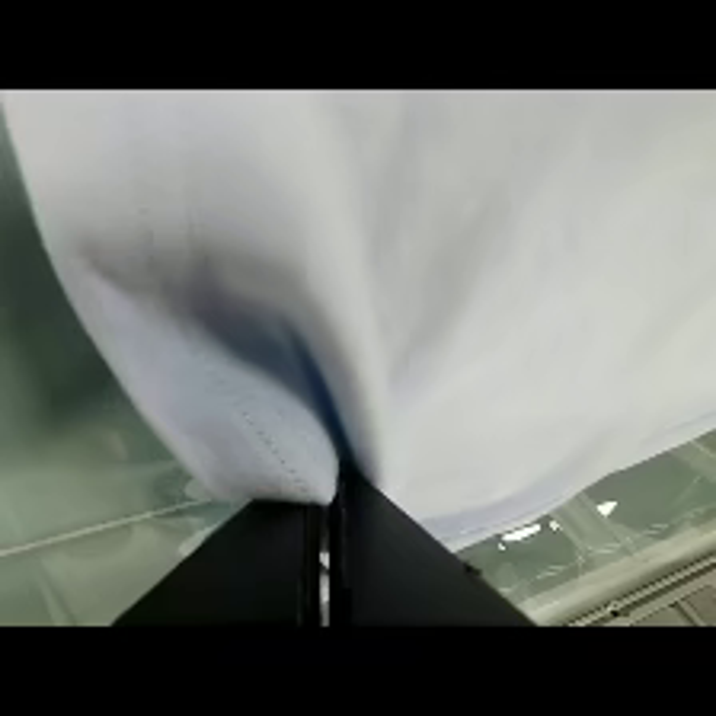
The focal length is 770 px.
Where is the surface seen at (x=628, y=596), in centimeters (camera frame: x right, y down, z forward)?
(16.2, 12.4, 42.3)

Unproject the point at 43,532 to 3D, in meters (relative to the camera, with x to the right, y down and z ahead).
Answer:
(-0.060, 0.034, 0.159)

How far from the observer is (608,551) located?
355 mm

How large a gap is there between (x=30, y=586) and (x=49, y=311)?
79mm

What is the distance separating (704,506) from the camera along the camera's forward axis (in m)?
0.381

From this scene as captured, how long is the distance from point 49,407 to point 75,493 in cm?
2.7

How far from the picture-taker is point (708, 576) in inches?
18.24

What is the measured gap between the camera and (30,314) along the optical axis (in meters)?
0.120

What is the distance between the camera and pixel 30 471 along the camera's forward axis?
0.144 metres

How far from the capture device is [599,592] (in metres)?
0.393

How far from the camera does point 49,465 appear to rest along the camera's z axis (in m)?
0.145

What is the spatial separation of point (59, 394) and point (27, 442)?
0.043 ft

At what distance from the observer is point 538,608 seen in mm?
361

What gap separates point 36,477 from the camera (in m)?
0.146

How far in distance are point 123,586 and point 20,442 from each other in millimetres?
61

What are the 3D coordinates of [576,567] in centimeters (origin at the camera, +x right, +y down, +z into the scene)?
(11.1, 9.0, 35.0)
